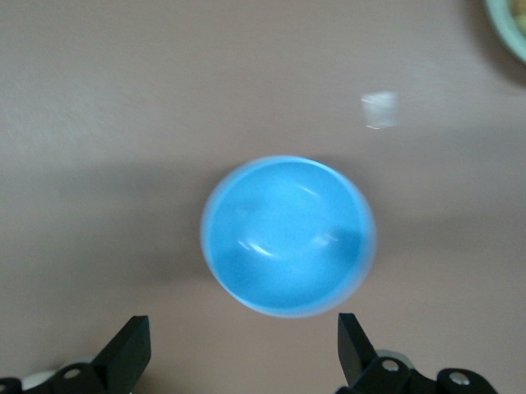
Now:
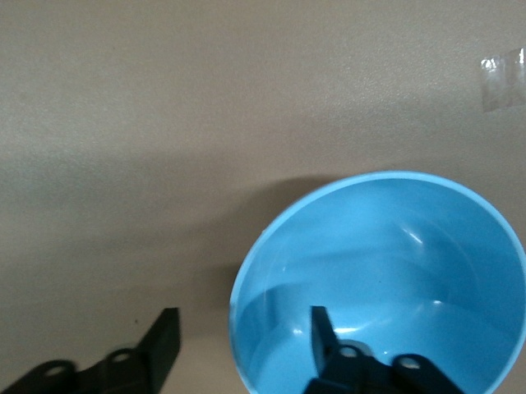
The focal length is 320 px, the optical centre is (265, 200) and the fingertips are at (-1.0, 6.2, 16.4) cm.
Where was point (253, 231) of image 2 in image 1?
[217, 192]
